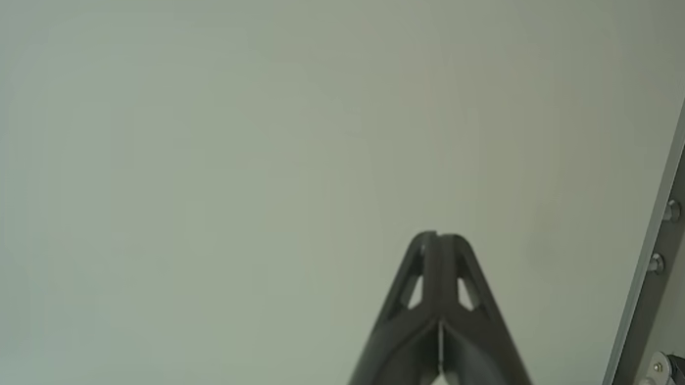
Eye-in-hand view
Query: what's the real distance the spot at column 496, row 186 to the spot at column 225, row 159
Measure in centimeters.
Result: 37.3 centimeters.
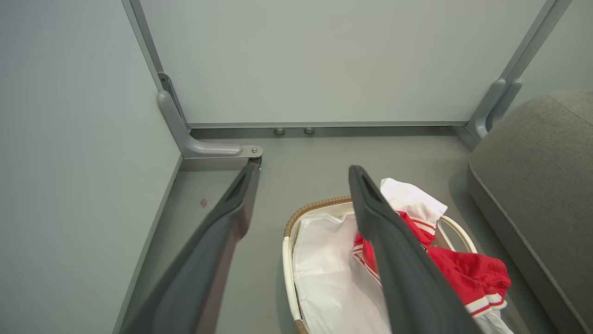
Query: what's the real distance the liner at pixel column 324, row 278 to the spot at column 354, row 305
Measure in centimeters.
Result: 6.5 centimeters.
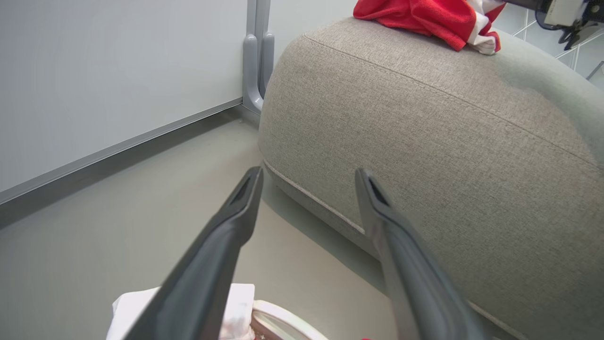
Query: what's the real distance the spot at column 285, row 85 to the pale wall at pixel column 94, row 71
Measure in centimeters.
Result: 28.8 centimeters.
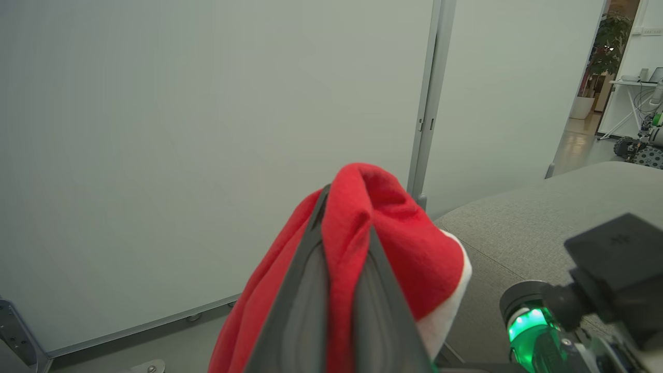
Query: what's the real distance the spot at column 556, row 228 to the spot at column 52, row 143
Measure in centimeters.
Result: 87.7 centimeters.
